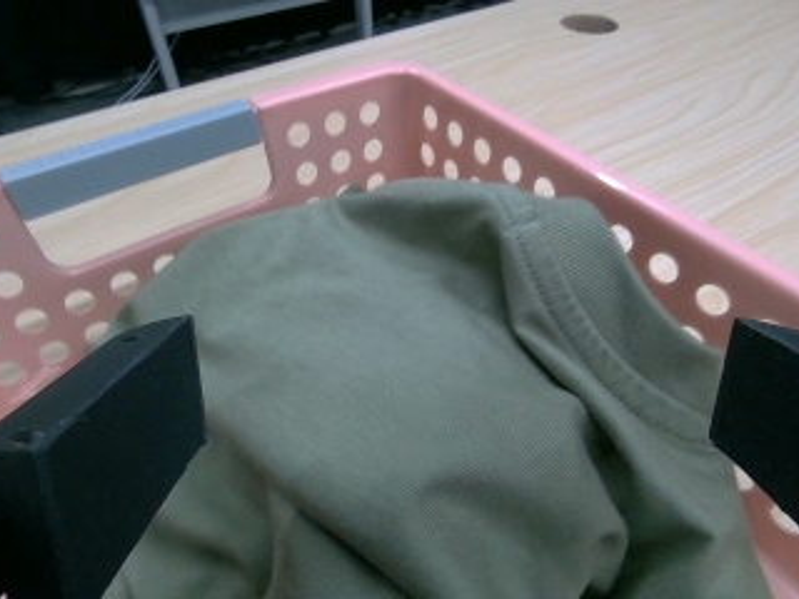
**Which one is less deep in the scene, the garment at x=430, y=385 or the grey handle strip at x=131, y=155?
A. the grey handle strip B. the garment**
B. the garment

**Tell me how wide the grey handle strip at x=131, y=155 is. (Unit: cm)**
1.5 cm

